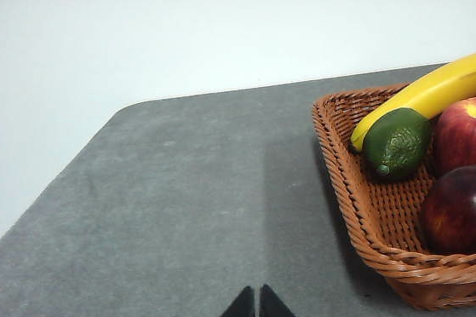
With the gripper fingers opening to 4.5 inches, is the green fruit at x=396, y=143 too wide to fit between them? No
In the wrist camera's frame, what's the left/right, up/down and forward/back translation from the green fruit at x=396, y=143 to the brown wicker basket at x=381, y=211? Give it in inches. Left by 0.6 inches, down by 2.3 inches and back by 0.2 inches
